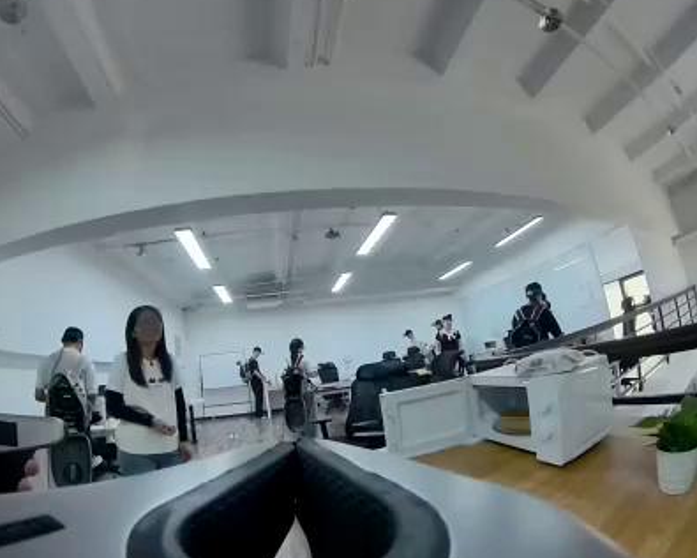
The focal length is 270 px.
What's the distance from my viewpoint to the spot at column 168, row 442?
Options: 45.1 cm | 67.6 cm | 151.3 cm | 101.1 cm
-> 101.1 cm
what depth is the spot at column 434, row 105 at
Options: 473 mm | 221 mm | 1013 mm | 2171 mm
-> 2171 mm
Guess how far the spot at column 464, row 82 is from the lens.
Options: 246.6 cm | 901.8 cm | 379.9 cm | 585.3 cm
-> 246.6 cm
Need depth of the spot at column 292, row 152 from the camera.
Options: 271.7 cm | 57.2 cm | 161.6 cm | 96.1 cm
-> 161.6 cm
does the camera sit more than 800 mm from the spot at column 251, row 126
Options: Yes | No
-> Yes
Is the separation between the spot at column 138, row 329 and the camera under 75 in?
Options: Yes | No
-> Yes
